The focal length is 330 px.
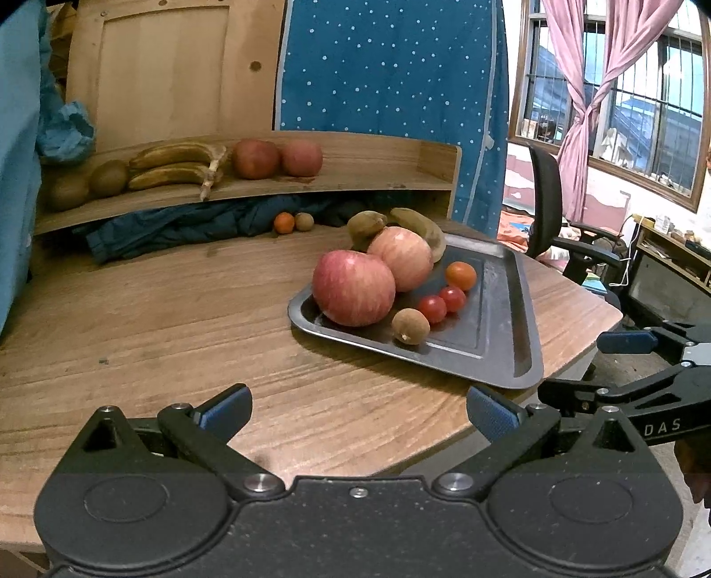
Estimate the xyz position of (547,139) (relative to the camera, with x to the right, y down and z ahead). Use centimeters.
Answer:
(161.3, -142.3, 225.5)

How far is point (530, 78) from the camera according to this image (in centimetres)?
218.0

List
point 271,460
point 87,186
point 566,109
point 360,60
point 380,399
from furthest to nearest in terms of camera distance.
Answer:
point 566,109 > point 360,60 > point 87,186 > point 380,399 > point 271,460

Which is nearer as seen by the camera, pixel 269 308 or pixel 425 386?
pixel 425 386

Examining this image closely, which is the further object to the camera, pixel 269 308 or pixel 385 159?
pixel 385 159

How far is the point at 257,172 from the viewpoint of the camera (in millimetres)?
417

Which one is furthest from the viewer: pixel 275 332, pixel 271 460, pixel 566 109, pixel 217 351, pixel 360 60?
pixel 566 109

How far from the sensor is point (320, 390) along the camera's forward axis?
7.97 inches

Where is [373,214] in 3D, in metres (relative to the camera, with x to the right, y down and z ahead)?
(0.013, -0.085, 0.298)

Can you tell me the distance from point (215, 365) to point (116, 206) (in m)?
0.277

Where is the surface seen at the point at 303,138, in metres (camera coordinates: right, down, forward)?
(-0.089, -0.272, 0.487)

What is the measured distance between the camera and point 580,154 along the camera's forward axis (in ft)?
6.255

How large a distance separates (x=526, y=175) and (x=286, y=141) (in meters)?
2.705

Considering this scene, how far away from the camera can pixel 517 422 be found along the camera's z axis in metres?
0.089

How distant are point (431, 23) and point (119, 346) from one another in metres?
0.681

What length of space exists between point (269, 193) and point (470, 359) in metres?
0.320

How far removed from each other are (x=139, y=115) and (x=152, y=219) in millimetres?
198

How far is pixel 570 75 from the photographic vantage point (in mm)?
1706

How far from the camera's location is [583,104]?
1.775 meters

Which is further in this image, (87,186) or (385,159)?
(385,159)

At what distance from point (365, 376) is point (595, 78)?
2.930 metres

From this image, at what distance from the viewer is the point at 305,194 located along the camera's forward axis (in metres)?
0.449

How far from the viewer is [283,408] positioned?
18.6 cm
